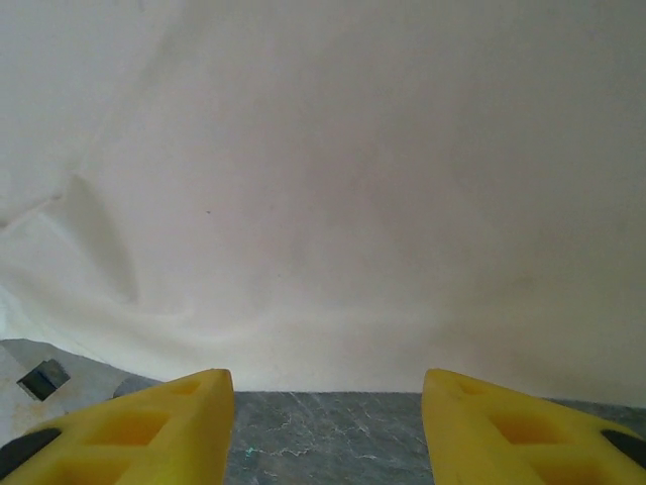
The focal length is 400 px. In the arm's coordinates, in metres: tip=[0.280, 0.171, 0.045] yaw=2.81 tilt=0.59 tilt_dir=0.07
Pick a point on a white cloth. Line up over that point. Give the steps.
White cloth: pixel (333, 194)
Where the gripper would land: (381, 308)
Error right in the picture ≈ -0.016 m
Error up in the picture ≈ 0.034 m
Picture right, in the arm's axes = (cos(yaw), sin(yaw)) = (cos(2.81), sin(2.81)) = (-0.946, 0.326)
Picture up, in the arm's axes = (-sin(yaw), cos(yaw)) = (-0.326, -0.946)
Move = error right × picture right + error up × picture up = -0.016 × (-0.946, 0.326) + 0.034 × (-0.326, -0.946) = (0.004, -0.037) m
Target = tip + move = (0.280, 0.171) + (0.004, -0.037) = (0.284, 0.134) m
Length of the move = √(0.004² + (-0.037)²) = 0.037 m
Lined up before the move (within 0.02 m)? 0.037 ≥ 0.02, so no
